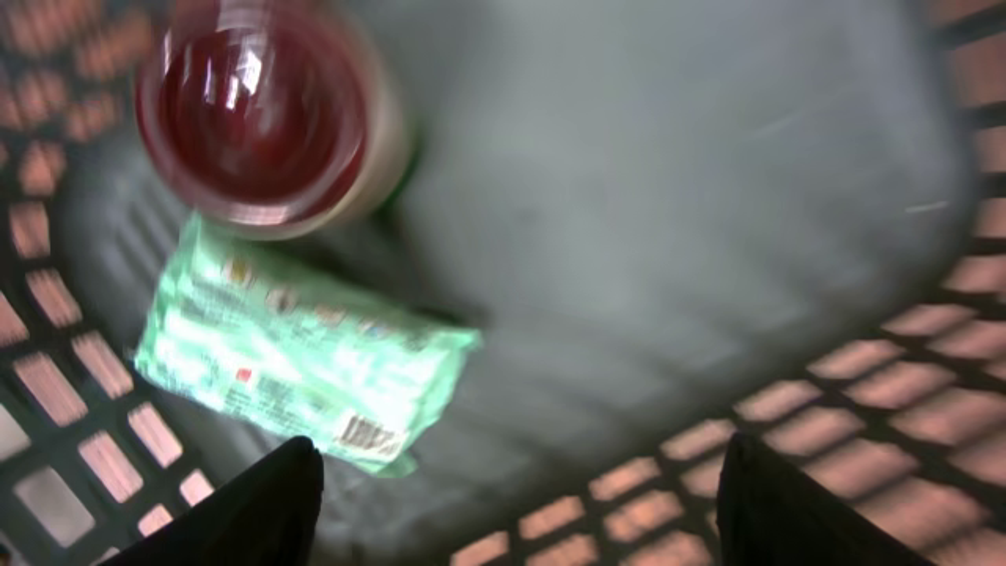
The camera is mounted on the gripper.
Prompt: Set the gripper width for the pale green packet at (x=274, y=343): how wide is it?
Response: 6.9 cm

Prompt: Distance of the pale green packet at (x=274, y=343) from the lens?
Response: 20.4 cm

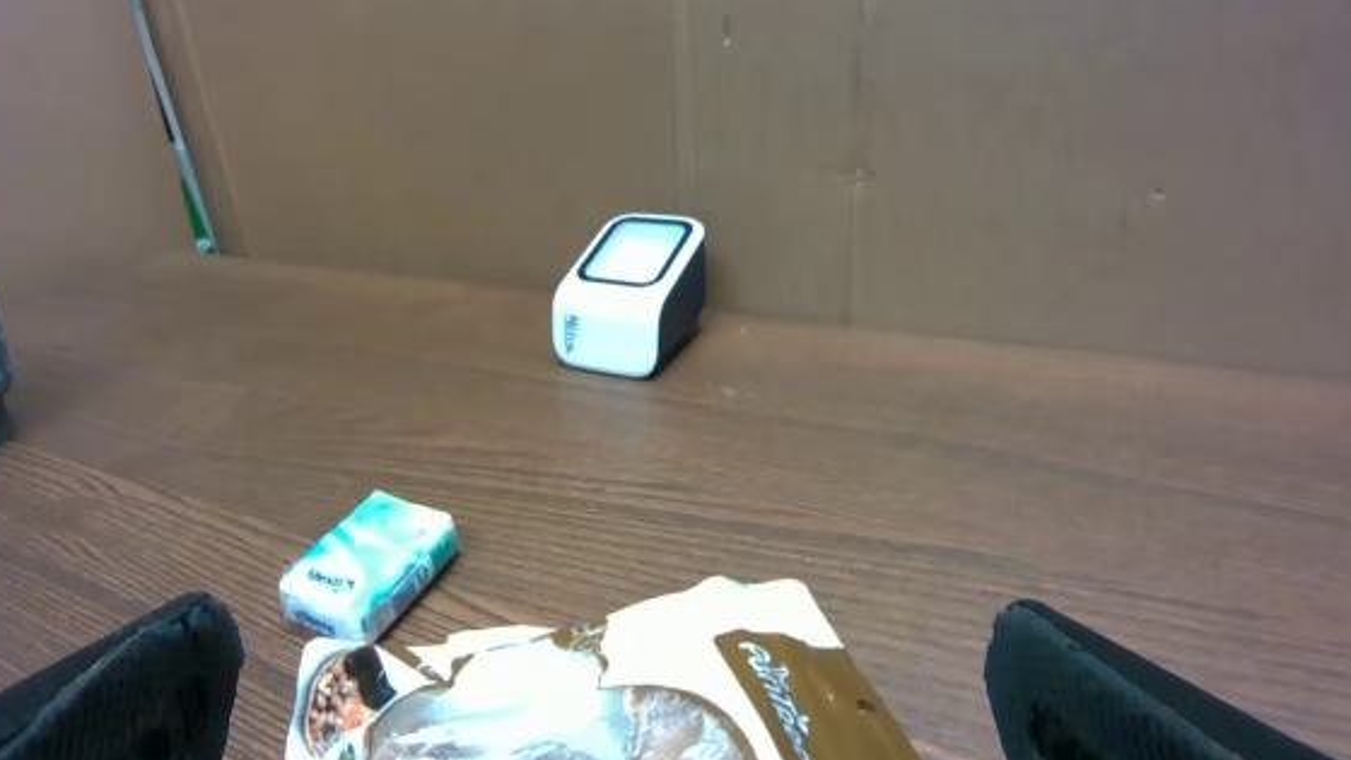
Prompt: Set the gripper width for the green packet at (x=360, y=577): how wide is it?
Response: 7.6 cm

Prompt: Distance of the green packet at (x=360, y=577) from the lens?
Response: 35.5 cm

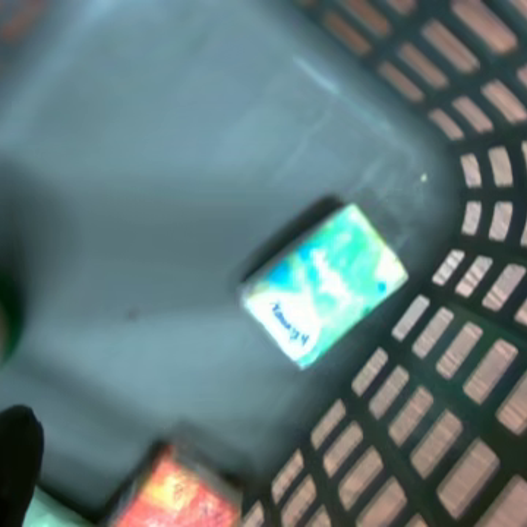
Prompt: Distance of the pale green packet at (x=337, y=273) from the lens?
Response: 24.1 cm

